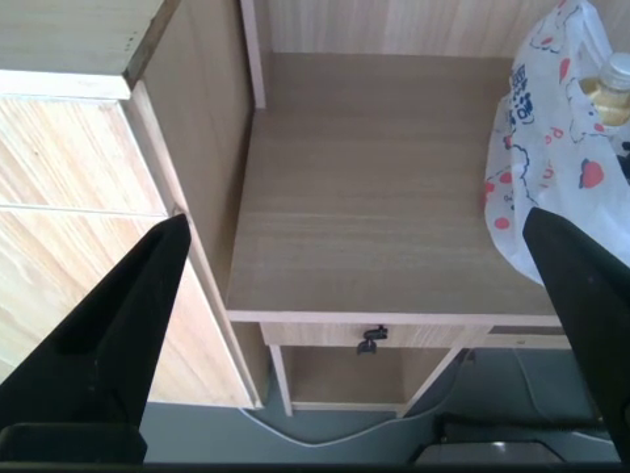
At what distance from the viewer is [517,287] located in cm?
49.4

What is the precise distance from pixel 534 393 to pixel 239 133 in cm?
101.4

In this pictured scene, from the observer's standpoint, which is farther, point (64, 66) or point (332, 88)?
point (332, 88)

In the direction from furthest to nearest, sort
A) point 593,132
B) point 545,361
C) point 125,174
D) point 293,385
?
point 545,361 > point 293,385 > point 593,132 > point 125,174

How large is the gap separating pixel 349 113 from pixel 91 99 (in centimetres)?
42.5

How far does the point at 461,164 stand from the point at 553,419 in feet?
2.758

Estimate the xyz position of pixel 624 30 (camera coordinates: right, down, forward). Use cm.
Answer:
(49.2, -32.8, 70.4)

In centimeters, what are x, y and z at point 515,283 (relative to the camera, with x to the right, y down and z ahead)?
(22.6, 5.4, 49.6)

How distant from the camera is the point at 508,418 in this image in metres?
1.091

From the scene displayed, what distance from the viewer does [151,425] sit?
107.2cm

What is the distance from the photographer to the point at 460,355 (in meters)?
1.183

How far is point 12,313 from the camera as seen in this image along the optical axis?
638 mm

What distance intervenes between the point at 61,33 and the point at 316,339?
1.410ft

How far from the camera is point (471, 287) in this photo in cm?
49.3

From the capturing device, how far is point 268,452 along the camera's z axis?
104.1 cm

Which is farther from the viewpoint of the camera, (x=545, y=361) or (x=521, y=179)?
(x=545, y=361)

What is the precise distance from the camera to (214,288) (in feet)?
1.766

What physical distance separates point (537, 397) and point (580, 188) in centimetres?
88.4

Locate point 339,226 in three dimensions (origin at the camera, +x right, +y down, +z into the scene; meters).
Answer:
(0.029, -0.011, 0.536)

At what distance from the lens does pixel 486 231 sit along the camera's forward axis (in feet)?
1.763

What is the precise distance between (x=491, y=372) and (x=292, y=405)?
0.543 m

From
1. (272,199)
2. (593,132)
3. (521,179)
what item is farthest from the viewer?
(272,199)

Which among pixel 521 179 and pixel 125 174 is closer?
pixel 125 174
